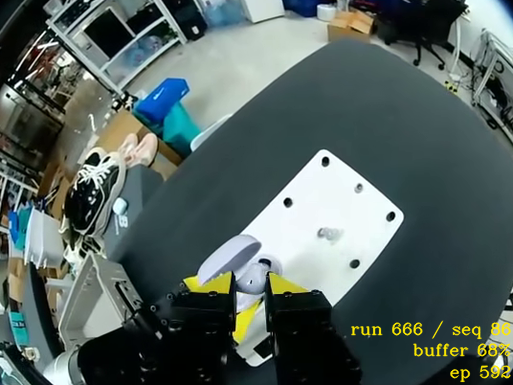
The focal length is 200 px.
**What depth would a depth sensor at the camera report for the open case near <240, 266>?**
11.0 centimeters.

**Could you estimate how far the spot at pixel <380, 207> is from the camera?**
23.8 centimeters.

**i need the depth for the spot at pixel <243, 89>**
148.0 centimeters.

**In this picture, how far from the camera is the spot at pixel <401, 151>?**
25.9 centimeters.

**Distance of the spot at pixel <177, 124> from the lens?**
104.3 centimeters.

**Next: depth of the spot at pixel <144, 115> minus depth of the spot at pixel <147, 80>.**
-101.7 centimeters.

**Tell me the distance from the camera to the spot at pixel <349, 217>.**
24.5 centimeters.

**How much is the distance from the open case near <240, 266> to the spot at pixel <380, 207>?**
22.0 centimeters.

